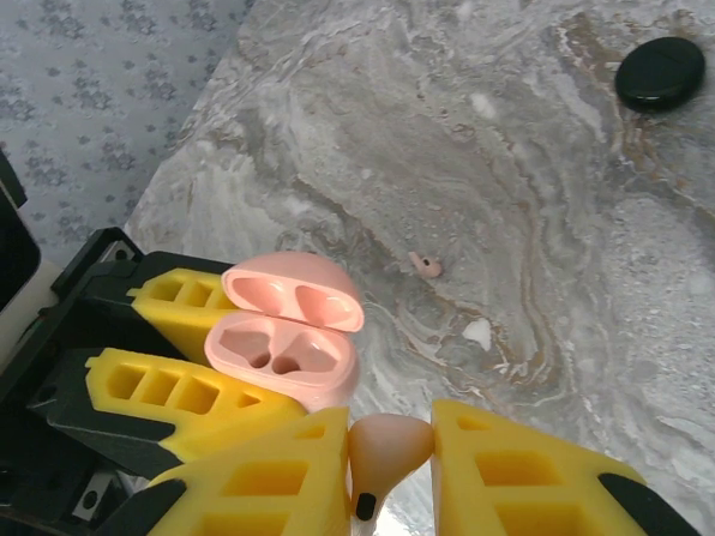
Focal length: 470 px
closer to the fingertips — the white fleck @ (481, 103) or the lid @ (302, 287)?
lid
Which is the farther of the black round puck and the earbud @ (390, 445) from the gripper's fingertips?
black round puck
